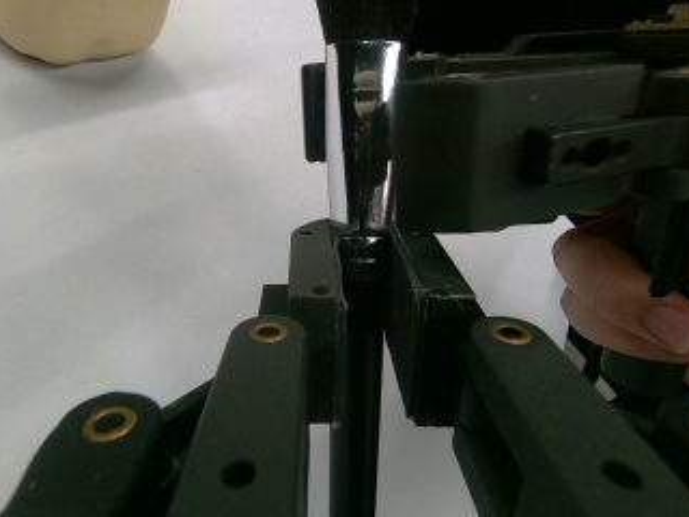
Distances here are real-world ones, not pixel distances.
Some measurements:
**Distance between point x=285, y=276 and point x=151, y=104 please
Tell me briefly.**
As the crow flies, point x=285, y=276 to point x=151, y=104 is 0.112 m.

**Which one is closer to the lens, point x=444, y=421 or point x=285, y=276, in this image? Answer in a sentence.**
Looking at point x=444, y=421 and point x=285, y=276, what sits nearer the lens is point x=444, y=421.

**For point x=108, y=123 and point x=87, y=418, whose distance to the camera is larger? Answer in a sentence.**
Between point x=108, y=123 and point x=87, y=418, the more distant from the lens is point x=108, y=123.

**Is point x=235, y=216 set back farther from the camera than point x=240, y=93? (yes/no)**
No.

